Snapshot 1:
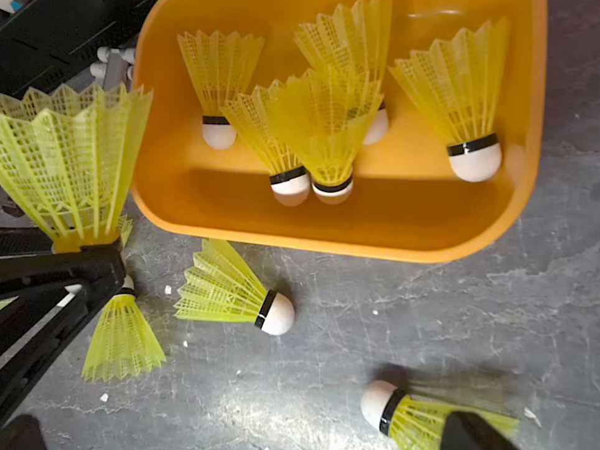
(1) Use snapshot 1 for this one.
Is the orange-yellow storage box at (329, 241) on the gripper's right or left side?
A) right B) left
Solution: A) right
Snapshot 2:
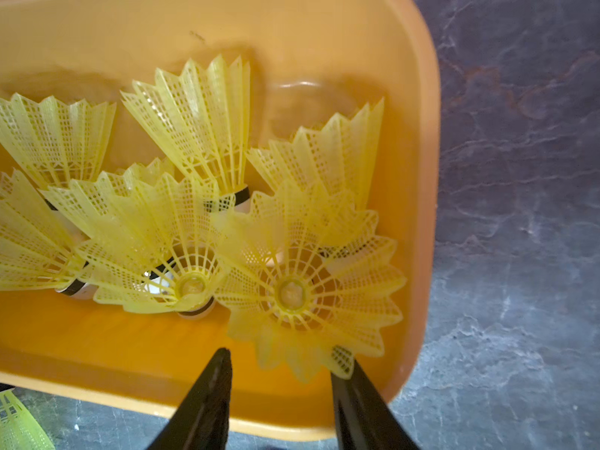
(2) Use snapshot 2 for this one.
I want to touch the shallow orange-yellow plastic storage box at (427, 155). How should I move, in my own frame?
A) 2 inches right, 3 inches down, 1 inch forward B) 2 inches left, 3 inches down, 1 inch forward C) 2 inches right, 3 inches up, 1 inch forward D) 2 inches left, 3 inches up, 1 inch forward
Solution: C) 2 inches right, 3 inches up, 1 inch forward
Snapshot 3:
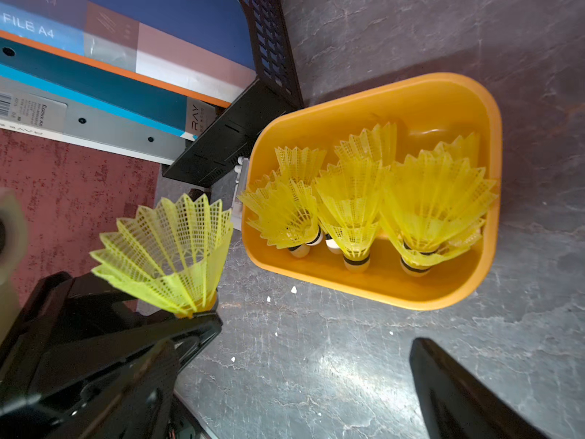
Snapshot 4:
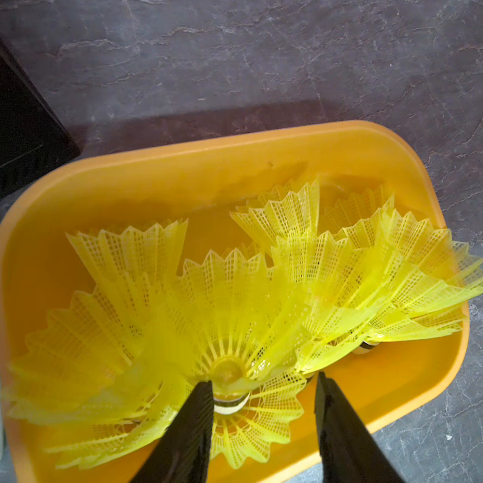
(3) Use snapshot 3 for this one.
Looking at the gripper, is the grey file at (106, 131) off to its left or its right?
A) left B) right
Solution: A) left
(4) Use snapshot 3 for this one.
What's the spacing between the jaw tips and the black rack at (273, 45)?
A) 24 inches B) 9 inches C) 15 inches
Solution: C) 15 inches
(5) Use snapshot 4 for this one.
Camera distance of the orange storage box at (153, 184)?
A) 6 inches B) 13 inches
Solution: A) 6 inches
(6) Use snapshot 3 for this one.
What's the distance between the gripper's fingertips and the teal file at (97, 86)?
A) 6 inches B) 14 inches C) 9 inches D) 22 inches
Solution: B) 14 inches
